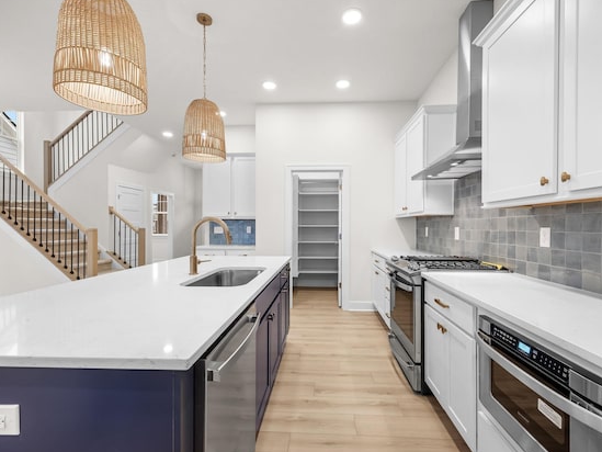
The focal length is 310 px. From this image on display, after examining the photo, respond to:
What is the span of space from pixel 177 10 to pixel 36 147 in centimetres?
579

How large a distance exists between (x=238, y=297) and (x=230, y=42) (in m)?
2.76

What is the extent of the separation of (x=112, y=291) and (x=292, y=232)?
3192 mm

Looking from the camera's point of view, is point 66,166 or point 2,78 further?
point 66,166

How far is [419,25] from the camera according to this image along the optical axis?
2777mm

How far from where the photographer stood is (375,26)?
9.22 ft

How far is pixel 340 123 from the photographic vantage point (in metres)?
4.51

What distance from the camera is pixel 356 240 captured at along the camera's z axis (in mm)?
4512

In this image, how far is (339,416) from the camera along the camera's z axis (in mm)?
2028

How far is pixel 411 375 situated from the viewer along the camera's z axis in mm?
2291

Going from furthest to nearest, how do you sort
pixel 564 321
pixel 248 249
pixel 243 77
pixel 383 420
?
pixel 248 249 → pixel 243 77 → pixel 383 420 → pixel 564 321

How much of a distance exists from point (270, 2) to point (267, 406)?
10.1ft

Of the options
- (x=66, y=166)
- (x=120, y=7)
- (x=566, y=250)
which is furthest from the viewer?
(x=66, y=166)

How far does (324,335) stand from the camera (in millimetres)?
3512

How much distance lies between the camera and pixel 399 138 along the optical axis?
13.2ft

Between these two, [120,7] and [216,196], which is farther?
[216,196]

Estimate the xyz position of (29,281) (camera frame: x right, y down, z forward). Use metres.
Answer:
(-4.32, 0.88, 5.04)

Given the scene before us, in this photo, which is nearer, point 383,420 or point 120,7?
point 120,7

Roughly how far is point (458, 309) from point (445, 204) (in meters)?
1.79

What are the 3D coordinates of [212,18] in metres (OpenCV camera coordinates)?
(-0.77, -1.81, 2.72)

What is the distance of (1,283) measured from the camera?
5012mm

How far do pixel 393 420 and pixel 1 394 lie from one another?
77.1 inches

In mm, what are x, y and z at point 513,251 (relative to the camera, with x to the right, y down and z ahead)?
(1474, 178, 2113)
